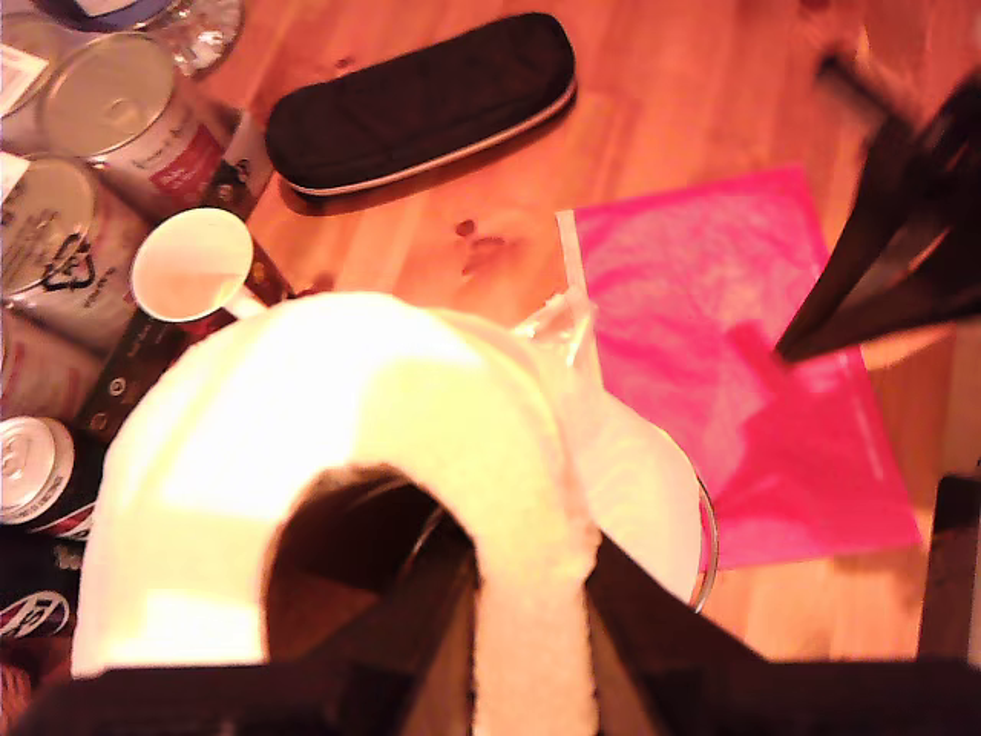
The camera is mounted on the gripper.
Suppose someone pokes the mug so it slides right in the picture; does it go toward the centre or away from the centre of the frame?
Toward the centre.
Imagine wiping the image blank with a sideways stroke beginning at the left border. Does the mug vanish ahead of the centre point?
Yes.
